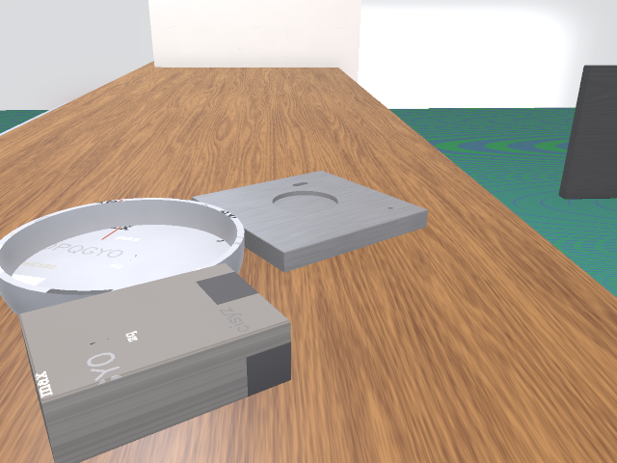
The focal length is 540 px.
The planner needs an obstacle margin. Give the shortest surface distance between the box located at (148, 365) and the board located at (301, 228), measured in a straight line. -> 2.4 in
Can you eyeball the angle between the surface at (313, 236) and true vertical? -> 90°
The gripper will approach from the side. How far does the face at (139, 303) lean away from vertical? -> 90°
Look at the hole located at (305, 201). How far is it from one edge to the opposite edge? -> 2.1 in
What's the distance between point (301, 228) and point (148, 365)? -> 7.6 in
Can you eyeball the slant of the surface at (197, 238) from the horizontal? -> 0°
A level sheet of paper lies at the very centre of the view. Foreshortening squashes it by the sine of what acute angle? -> 23°
